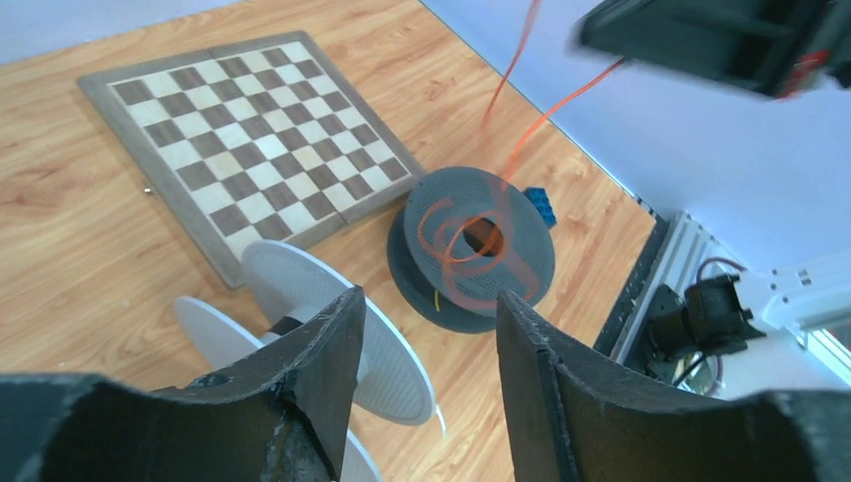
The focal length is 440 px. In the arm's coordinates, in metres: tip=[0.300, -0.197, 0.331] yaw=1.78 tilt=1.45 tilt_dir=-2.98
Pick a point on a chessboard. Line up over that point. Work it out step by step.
Chessboard: at (270, 158)
Where the gripper would land: (313, 431)
Error right in the image ≈ -0.095 m
Error up in the image ≈ 0.280 m
Image right, in the arm's axes = (cos(yaw), sin(yaw)) = (cos(1.78), sin(1.78)) = (-0.208, 0.978)
Image up, in the arm's axes = (-sin(yaw), cos(yaw)) = (-0.978, -0.208)
Move = error right × image right + error up × image up = -0.095 × (-0.208, 0.978) + 0.280 × (-0.978, -0.208) = (-0.254, -0.151) m
Goal = tip + move = (0.300, -0.197) + (-0.254, -0.151) = (0.046, -0.348) m
Distance to move = √((-0.254)² + (-0.151)²) = 0.295 m
Lined up before moving (within 0.02 m)? 0.295 ≥ 0.02, so no
